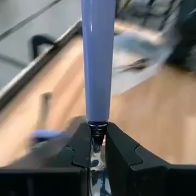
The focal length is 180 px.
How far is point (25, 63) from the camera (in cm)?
187.6
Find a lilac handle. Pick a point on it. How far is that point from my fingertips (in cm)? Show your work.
Where the fingertips would meet: pixel (96, 132), depth ≈ 11.0 cm
Lilac handle: pixel (98, 55), depth ≈ 8.8 cm
Ahead = object depth - fingertip depth = 8.8 - 11.0 = -2.2 cm
Right of the fingertips ≈ -0.1 cm
Down from the fingertips ≈ -4.1 cm
Distance = √(ahead² + right² + down²) = √((-2.2)² + (-0.1)² + (-4.1)²) = 4.7 cm
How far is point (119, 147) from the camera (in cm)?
7.3
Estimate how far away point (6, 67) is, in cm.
182.1
